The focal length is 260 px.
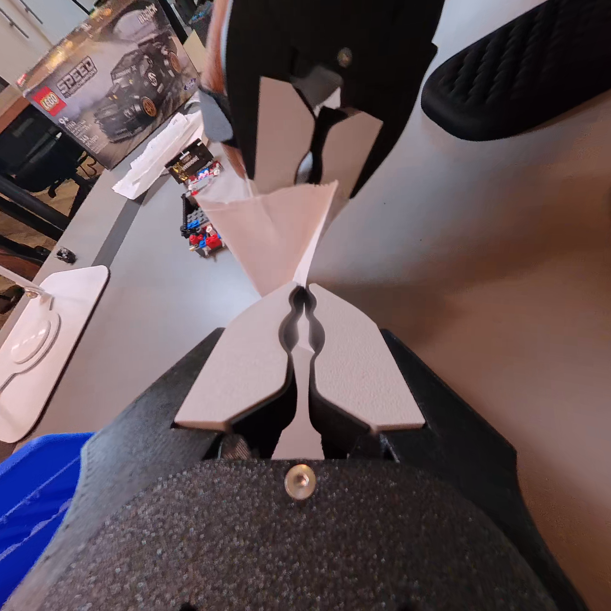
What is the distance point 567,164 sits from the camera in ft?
0.632

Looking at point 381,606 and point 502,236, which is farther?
point 502,236

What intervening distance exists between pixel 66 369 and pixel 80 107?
1.462 ft

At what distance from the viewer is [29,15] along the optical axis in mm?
3361

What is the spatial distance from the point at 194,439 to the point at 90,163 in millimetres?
3018

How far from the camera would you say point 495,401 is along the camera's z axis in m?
0.150

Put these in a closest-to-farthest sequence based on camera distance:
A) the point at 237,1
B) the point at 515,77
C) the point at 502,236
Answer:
the point at 237,1 < the point at 502,236 < the point at 515,77

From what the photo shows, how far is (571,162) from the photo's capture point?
192mm

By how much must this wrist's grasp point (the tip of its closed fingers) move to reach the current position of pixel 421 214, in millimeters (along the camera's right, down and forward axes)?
(100, -69, 77)

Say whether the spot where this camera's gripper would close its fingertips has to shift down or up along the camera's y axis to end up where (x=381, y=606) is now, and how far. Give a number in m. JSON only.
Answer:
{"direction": "down", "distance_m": 0.052}

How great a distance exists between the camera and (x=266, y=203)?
13.7cm

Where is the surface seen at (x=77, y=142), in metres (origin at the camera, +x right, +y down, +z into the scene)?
(-0.410, -0.293, 0.462)

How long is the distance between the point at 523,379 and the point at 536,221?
4.56 inches

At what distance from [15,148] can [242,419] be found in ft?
7.039

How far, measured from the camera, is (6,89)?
5.154 ft

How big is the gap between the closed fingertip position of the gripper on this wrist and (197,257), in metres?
0.210

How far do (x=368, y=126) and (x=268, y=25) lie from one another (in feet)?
0.188

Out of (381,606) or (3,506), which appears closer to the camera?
(381,606)

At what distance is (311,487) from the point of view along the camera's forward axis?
0.049 metres

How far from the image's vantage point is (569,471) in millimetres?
128

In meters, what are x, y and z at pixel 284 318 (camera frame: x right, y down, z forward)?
(-0.008, 0.005, 0.099)

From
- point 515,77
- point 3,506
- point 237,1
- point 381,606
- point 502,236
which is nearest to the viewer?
point 381,606

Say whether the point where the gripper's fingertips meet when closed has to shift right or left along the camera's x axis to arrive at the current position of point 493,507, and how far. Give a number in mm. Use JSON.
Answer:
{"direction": "right", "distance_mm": 37}

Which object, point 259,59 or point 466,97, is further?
point 466,97

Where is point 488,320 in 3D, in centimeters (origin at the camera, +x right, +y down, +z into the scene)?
(12.1, 1.0, 16.9)

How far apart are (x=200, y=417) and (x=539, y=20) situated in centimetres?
40.9

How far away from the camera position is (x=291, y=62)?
0.338 feet
